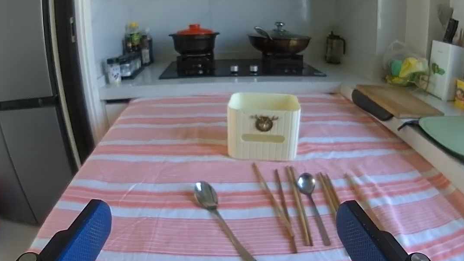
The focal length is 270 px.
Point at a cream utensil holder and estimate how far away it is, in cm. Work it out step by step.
Pixel: (262, 121)
Edge pixels: (227, 125), (298, 127)
Apparent size = √((298 - 227)² + (127 - 125)²) = 71 px
True size ≈ 15.5 cm
Distance from the camera = focal length × true size / apparent size = 270 × 15.5 / 71 = 58.9 cm
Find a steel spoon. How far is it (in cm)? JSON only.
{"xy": [204, 191], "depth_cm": 47.1}
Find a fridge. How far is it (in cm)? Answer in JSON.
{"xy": [16, 142], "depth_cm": 103.6}
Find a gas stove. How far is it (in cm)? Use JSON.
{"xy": [187, 66], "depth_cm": 124.0}
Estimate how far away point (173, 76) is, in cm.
112.5
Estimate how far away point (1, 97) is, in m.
0.945
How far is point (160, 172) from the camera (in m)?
0.562
